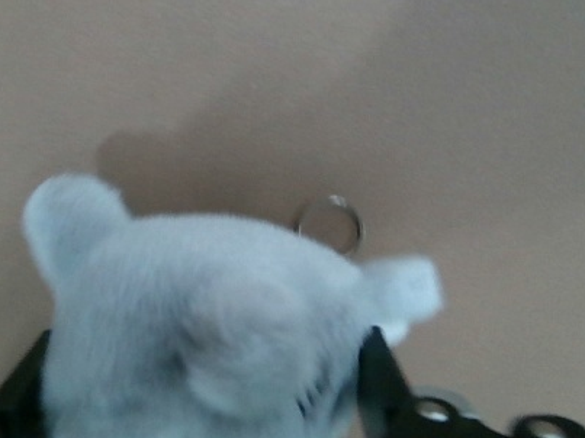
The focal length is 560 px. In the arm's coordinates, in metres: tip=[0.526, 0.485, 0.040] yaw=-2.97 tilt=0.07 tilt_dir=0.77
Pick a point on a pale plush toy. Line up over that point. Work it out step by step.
Pale plush toy: at (203, 364)
Where the gripper would land: (213, 344)
Gap right in the picture ≈ 0.003 m
Gap up in the picture ≈ 0.018 m (measured in the arm's xy plane; from this camera angle, the point appears below the landing spot)
Picture right, in the arm's axes = (cos(yaw), sin(yaw)) = (cos(-2.97), sin(-2.97)) = (-0.985, -0.171)
Picture up, in the arm's axes = (-sin(yaw), cos(yaw)) = (0.171, -0.985)
Move = gap right × picture right + gap up × picture up = 0.003 × (-0.985, -0.171) + 0.018 × (0.171, -0.985) = (0.000, -0.018) m
Target = tip + move = (0.526, 0.485) + (0.000, -0.018) = (0.526, 0.467) m
Length of the move = √(0.000² + (-0.018)²) = 0.018 m
Lined up to begin with (within 0.02 m)? 0.018 < 0.02, so yes
